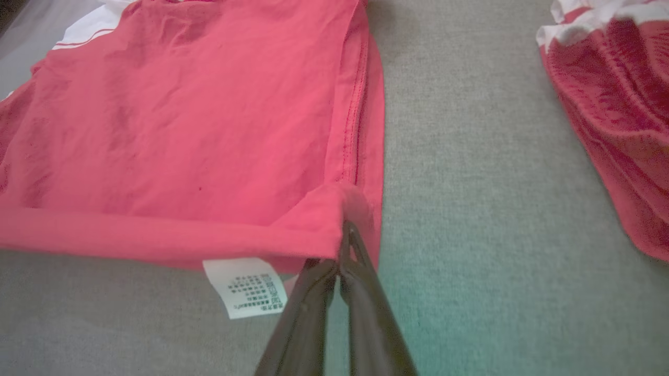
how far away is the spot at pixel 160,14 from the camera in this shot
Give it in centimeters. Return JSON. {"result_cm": 23.1}
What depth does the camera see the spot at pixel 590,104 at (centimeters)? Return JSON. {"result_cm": 13.1}
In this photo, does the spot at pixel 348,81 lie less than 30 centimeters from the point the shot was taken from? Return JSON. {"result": true}
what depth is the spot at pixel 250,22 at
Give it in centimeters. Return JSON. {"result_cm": 22.9}
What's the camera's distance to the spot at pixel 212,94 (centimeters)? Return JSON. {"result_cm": 20.4}
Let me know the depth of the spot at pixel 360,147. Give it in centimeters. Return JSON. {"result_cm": 16.0}
